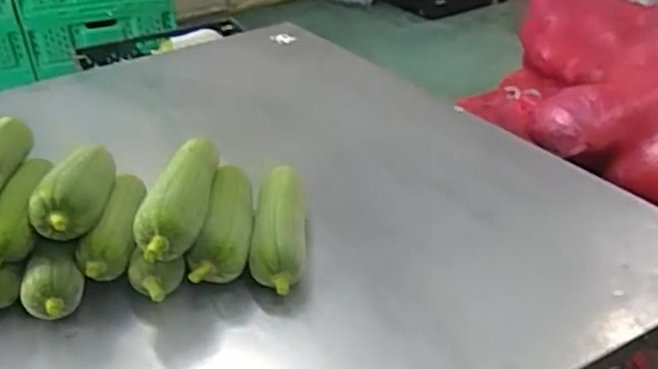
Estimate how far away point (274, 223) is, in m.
0.733
